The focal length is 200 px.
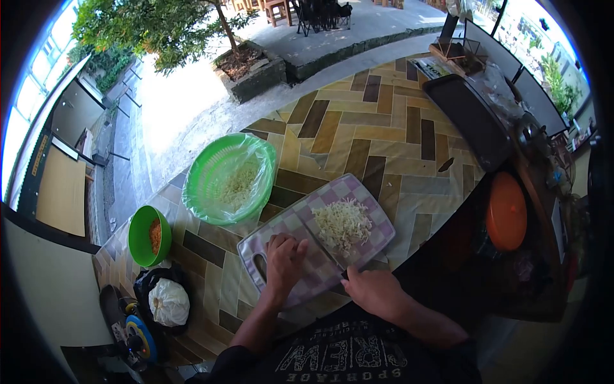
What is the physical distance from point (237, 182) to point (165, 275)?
358mm

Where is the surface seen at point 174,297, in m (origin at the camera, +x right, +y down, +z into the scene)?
(-0.340, 0.287, 0.367)

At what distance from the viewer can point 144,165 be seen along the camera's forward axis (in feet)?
8.478

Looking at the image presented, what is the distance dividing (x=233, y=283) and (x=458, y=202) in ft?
2.200

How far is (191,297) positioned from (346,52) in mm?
2959

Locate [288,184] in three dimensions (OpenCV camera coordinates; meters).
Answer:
(-0.045, -0.006, 0.528)

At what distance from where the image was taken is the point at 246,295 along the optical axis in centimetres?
42.2

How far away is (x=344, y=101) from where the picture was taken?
611 mm

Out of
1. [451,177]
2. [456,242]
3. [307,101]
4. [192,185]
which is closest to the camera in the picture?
[192,185]

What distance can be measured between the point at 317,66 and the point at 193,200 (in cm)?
240.5

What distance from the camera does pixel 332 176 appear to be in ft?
1.716

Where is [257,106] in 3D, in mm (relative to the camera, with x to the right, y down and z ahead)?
(-531, -894, 2024)

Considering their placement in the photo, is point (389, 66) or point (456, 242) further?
point (456, 242)

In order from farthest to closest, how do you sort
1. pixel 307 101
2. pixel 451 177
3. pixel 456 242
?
pixel 456 242 → pixel 307 101 → pixel 451 177

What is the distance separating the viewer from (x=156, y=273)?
41.6 cm

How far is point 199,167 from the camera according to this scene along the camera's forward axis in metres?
0.453

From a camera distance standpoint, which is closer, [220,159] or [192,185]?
[192,185]

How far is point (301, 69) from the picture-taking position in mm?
2151

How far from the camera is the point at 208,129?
2.049m

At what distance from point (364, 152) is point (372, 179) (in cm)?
8.3

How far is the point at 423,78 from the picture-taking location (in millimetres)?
637

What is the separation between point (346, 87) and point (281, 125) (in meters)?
0.284

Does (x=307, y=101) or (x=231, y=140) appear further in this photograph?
(x=307, y=101)
